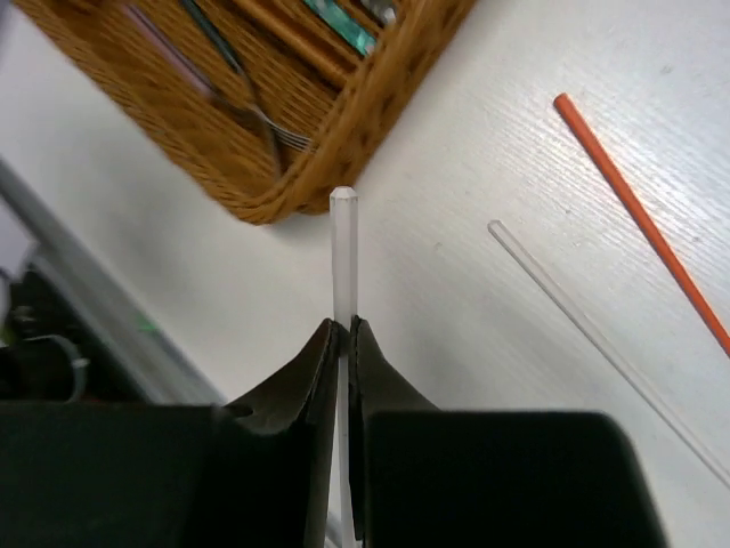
What is the distance between the camera and the table at column 479, row 228? -> 272mm
How far off is the surface at column 509, row 401 from whoever took this picture? -> 275mm
How distant is the red stick at column 639, row 217 from the tray at column 376, row 103? -> 156mm
Check whether the distance from the camera to the tray at column 376, row 103 exceeds 400mm. True or false? -> false
Tell me if the red stick at column 639, row 217 is beyond 100mm from the camera. True or false? -> true
Give me the range from the camera to the silver stick at column 593, row 335. -> 253mm
depth from camera for the surface at column 42, row 246 -> 431mm
